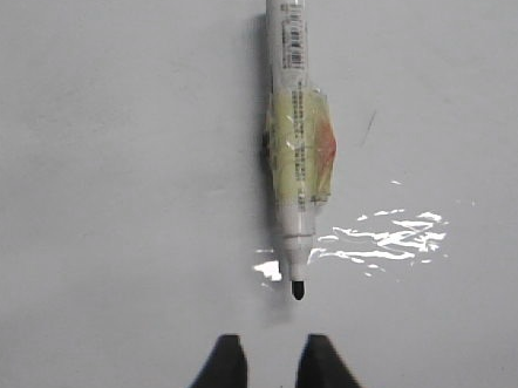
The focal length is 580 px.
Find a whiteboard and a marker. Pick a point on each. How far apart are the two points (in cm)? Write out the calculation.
Whiteboard: pixel (87, 230), depth ~ 24.0 cm
Marker: pixel (300, 135), depth ~ 22.2 cm
Gap in the image plane ~ 9.5 cm
Depth gap = 24.0 - 22.2 = 1.8 cm
Distance = sqrt(gap in the image plane**2 + depth gap**2) = sqrt(9.5**2 + 1.8**2) = 9.7 cm
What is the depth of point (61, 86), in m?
0.240
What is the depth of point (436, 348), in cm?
25.4
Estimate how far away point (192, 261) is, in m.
0.244
